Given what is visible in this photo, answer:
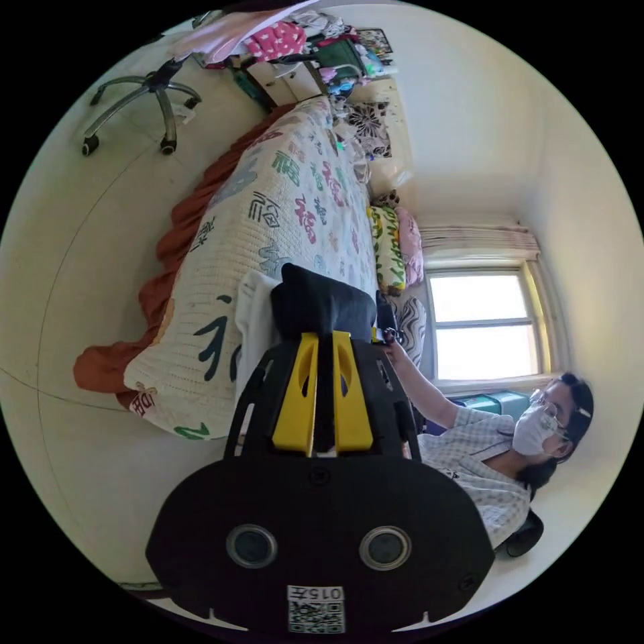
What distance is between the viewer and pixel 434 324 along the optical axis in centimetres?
214.2

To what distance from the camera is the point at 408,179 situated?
1792 mm

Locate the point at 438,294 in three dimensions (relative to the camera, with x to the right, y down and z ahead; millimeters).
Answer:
(1592, -478, 2311)

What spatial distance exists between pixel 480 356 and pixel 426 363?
0.78 meters

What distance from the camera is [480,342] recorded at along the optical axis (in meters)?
1.92

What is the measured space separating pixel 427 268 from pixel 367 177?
154.0 cm

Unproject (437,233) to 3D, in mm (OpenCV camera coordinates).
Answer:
(1594, -1336, 2152)

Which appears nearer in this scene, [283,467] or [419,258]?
[283,467]

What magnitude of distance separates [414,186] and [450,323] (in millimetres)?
1879

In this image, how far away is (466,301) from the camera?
2.10 metres

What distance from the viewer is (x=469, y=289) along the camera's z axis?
2102 millimetres

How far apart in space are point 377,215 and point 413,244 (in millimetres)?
518

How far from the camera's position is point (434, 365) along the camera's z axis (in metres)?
2.02

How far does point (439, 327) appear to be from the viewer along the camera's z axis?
2.22 meters

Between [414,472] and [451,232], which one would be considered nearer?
[414,472]

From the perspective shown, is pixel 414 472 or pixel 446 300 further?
pixel 446 300

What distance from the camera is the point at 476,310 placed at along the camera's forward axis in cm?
200.6

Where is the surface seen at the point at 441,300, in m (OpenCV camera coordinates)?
(1.615, -0.380, 2.270)

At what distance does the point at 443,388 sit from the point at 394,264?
4.642 feet

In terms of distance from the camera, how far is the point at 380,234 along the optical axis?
5.872 feet

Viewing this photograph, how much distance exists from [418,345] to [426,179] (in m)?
2.11
